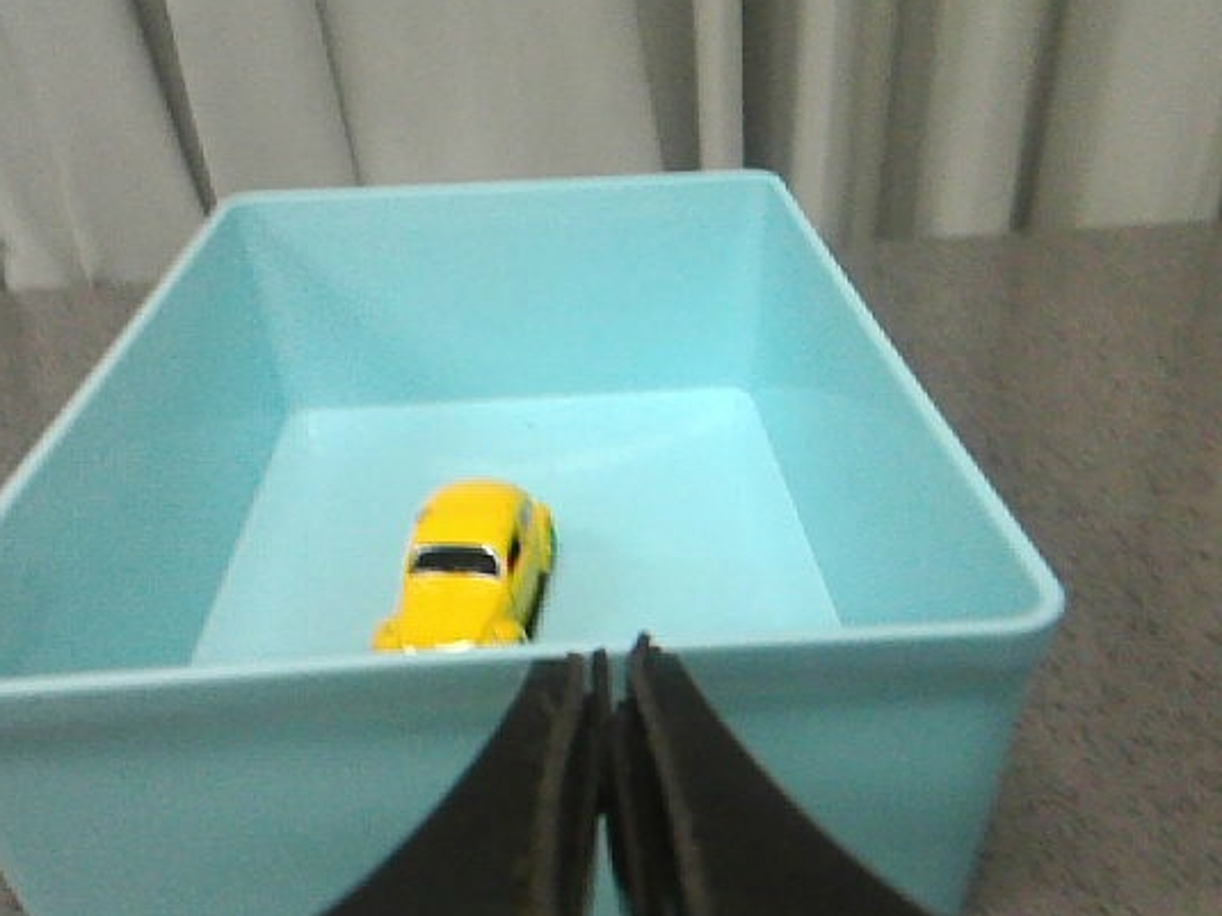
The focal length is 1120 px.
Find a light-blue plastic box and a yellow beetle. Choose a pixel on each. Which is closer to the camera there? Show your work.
Light-blue plastic box: at (140, 686), depth ≈ 21.6 cm
Yellow beetle: at (480, 549), depth ≈ 35.9 cm
Compare the depths: 21.6 < 35.9
Closer to the camera: light-blue plastic box
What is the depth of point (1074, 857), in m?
0.296
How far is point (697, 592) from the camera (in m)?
0.398
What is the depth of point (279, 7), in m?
0.605
